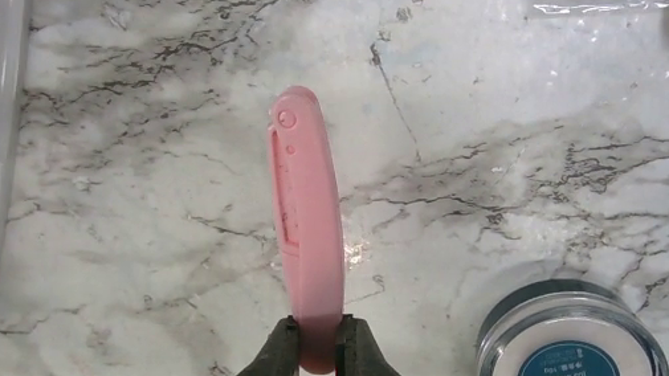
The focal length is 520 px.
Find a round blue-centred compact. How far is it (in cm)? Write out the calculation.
Position in the image: (567, 356)
Edge pixels: (478, 351), (661, 351)
Span in pixels = 661 - 478 = 183 px
True span ≈ 6.0 cm
Depth = focal length · true span / span in pixels = 520 · 6.0 / 183 = 17.0 cm
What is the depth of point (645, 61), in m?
0.167
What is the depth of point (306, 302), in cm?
13.3
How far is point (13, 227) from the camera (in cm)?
23.0
